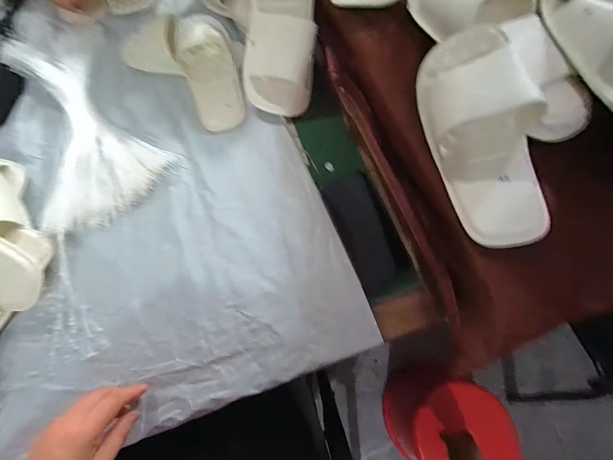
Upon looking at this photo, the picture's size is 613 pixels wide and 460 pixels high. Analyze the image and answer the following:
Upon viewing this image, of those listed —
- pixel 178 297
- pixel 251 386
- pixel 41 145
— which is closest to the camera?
pixel 251 386

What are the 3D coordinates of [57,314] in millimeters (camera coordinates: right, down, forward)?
(-338, 115, 387)

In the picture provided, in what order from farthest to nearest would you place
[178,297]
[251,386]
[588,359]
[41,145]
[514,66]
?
1. [588,359]
2. [41,145]
3. [178,297]
4. [251,386]
5. [514,66]

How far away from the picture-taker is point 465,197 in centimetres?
30.3

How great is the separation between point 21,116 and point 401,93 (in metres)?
0.652

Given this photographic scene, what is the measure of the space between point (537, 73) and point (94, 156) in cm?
61.9

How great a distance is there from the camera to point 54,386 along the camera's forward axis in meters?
0.369

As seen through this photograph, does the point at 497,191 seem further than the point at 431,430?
No

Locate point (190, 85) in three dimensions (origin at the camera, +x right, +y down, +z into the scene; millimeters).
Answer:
(-206, -257, 506)

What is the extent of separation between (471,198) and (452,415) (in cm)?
66.9

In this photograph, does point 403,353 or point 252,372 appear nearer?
point 252,372

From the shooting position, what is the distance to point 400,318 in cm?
38.4

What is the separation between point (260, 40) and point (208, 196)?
266 millimetres

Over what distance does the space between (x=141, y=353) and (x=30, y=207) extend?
0.295 metres

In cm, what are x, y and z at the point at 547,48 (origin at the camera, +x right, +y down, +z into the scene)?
(27.1, -20.4, 32.0)

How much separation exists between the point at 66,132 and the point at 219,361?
0.461 meters

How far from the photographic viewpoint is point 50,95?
51.7cm

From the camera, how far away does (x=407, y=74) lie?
1.231ft

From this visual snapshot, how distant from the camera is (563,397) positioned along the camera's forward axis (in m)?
0.817

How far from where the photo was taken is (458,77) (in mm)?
308

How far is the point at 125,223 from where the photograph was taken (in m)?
0.436

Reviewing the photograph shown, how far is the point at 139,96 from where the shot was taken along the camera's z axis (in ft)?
1.704

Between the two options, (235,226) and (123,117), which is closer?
(235,226)
